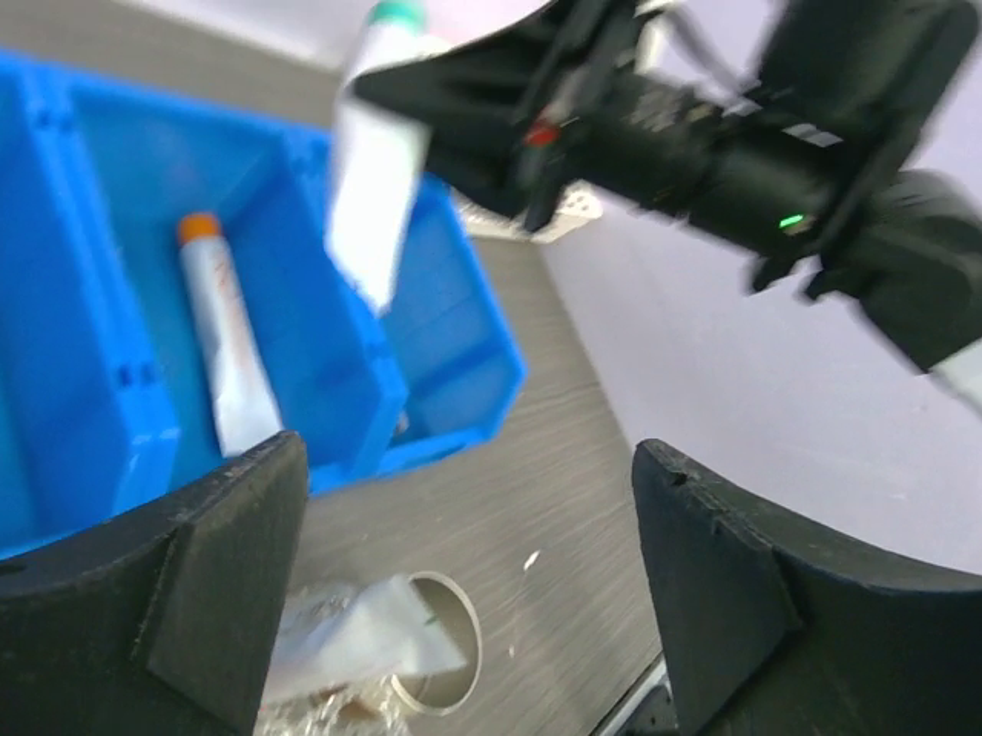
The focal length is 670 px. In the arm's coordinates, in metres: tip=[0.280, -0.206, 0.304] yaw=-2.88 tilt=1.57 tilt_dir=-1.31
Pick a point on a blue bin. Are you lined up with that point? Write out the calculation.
Blue bin: pixel (2, 422)
Where the gripper would land, going straight down: (42, 689)
Error right in the image ≈ -0.068 m
Error up in the image ≈ 0.118 m
Image right, in the arm's axes = (cos(yaw), sin(yaw)) = (cos(-2.88), sin(-2.88)) = (-0.966, -0.259)
Image up, in the arm's axes = (-sin(yaw), cos(yaw)) = (0.259, -0.966)
Move = error right · image right + error up · image up = -0.068 · (-0.966, -0.259) + 0.118 · (0.259, -0.966) = (0.096, -0.096) m
New position = tip + move = (0.280, -0.206) + (0.096, -0.096) = (0.376, -0.302) m
Length of the move = √(0.096² + (-0.096)²) = 0.136 m
Lined up (within 0.02 m)? 0.136 ≥ 0.02, so no
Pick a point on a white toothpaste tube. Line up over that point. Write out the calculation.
White toothpaste tube: pixel (246, 414)
Where the gripper would land, going straight down: (42, 689)
Error right in the image ≈ 0.050 m
Error up in the image ≈ 0.172 m
Image right, in the arm's axes = (cos(yaw), sin(yaw)) = (cos(-2.88), sin(-2.88)) = (-0.966, -0.259)
Image up, in the arm's axes = (-sin(yaw), cos(yaw)) = (0.259, -0.966)
Move = error right · image right + error up · image up = 0.050 · (-0.966, -0.259) + 0.172 · (0.259, -0.966) = (-0.004, -0.179) m
New position = tip + move = (0.280, -0.206) + (-0.004, -0.179) = (0.276, -0.385) m
Length of the move = √((-0.004)² + (-0.179)²) = 0.179 m
Lined up before moving (within 0.02 m)? 0.179 ≥ 0.02, so no
